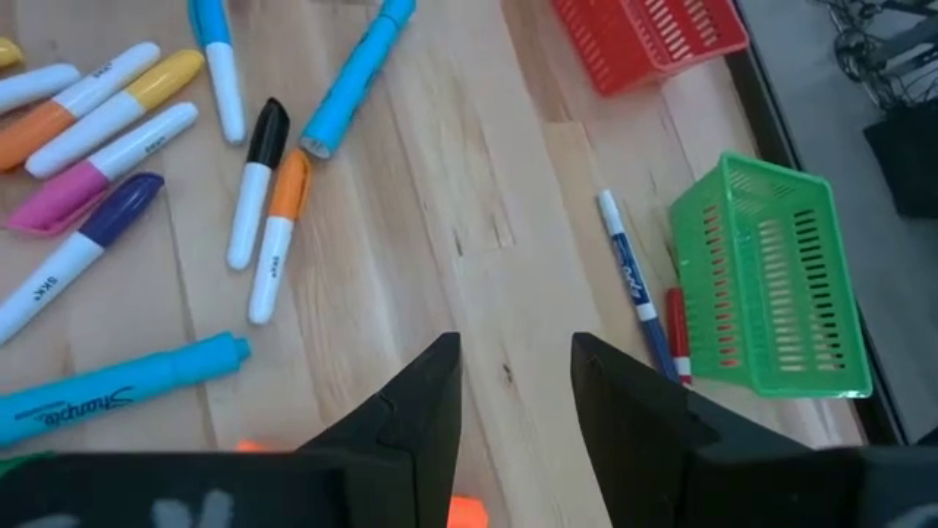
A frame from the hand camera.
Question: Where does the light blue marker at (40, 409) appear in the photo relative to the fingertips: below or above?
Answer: Below.

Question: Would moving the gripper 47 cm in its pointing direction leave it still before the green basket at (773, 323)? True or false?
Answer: False.

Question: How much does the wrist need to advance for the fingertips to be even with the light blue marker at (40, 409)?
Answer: 4.5 cm.

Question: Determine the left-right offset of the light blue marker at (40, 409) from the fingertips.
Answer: 16.7 cm left.

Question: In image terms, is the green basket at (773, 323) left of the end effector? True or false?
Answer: False.

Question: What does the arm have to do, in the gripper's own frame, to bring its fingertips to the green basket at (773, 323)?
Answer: 22.0 cm right; 11.1 cm down; 22.6 cm forward.

